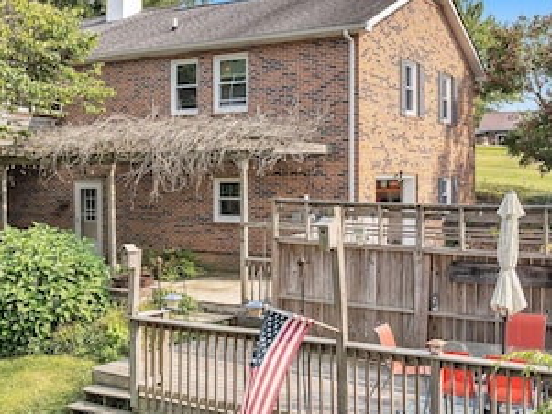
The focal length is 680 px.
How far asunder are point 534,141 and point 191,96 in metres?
11.8

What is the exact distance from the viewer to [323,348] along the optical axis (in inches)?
276

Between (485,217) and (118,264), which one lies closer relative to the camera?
(485,217)

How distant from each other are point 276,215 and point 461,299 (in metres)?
3.19

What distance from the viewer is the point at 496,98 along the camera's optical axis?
26305 millimetres

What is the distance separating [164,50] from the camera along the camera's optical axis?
1783 cm

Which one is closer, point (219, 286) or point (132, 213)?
point (219, 286)

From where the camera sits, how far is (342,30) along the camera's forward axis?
50.5 feet

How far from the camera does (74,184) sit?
19331 mm

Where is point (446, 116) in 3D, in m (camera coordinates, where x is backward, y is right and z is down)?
(-20.74, 5.16, -2.74)

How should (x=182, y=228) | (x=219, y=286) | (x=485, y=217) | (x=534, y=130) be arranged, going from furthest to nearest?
(x=534, y=130)
(x=182, y=228)
(x=219, y=286)
(x=485, y=217)

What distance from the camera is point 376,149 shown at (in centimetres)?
1648

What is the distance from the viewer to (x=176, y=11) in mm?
22103

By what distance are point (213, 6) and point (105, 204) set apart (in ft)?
23.4

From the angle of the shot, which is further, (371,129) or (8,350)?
(371,129)

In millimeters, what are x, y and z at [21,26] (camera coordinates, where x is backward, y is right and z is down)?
(-16705, -6296, -4455)

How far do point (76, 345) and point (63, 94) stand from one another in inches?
315

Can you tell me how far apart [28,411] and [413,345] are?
5644 mm

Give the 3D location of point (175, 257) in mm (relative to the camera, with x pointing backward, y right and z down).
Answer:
(-16549, -2469, 1235)

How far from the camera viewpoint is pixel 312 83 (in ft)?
53.0

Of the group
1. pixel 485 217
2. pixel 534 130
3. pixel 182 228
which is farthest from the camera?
pixel 534 130

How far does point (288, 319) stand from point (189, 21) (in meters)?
15.6

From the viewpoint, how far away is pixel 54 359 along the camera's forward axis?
1105 cm
